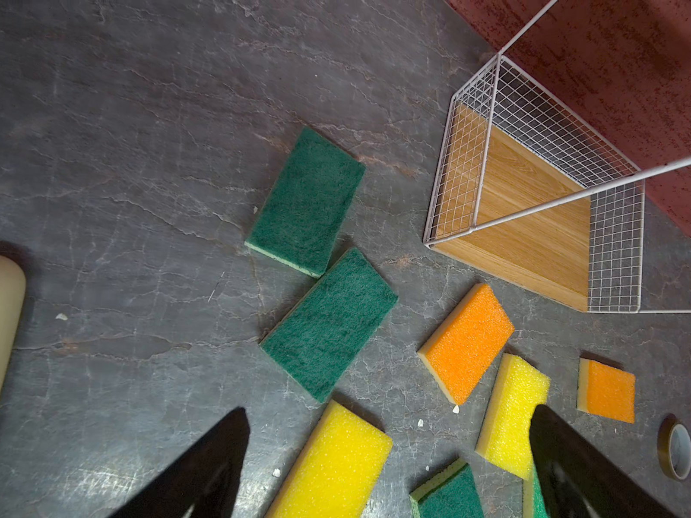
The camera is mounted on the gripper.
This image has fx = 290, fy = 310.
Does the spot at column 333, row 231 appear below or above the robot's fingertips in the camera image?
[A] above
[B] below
A
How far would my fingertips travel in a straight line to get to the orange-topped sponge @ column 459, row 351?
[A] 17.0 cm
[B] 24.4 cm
B
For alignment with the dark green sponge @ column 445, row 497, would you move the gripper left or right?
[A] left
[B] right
B
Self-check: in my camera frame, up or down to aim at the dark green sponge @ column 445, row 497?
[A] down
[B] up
A
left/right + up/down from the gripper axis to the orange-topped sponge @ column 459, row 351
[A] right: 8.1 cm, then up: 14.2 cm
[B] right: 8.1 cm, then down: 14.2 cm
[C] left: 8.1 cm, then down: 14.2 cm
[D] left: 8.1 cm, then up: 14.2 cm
B
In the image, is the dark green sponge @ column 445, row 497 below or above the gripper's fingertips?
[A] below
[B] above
A
